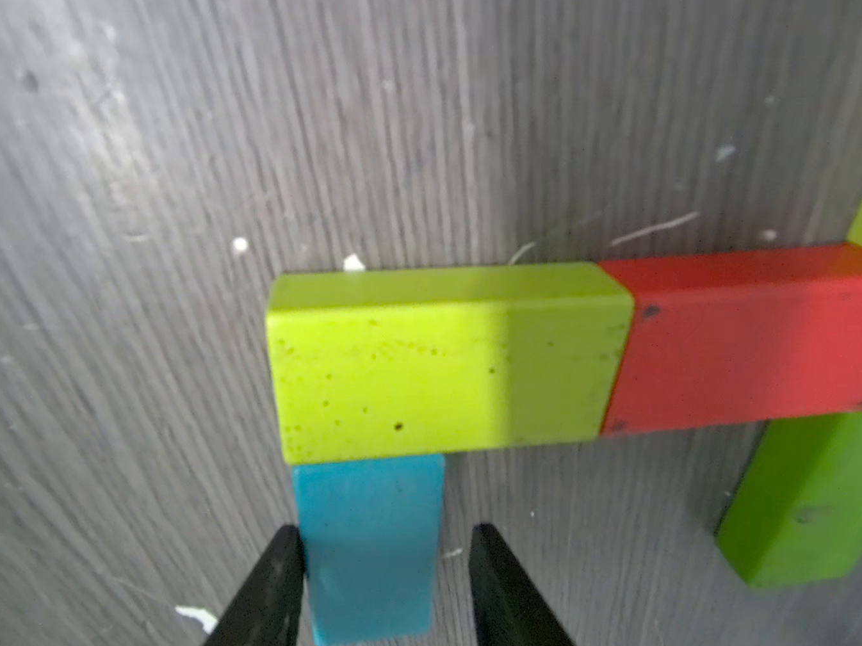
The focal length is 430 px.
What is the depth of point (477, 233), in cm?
7.8
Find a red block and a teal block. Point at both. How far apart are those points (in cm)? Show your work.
Red block: pixel (800, 339), depth ≈ 7.6 cm
Teal block: pixel (367, 551), depth ≈ 8.8 cm
Offset in the image plane ≈ 8.8 cm
Depth offset = 8.8 − 7.6 = 1.2 cm
Straight-line distance = √(offset in the image plane² + depth offset²) = √(8.8² + 1.2²) = 8.9 cm
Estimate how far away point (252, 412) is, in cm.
9.0
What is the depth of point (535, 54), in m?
0.07
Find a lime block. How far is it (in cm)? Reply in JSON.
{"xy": [441, 358], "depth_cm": 6.9}
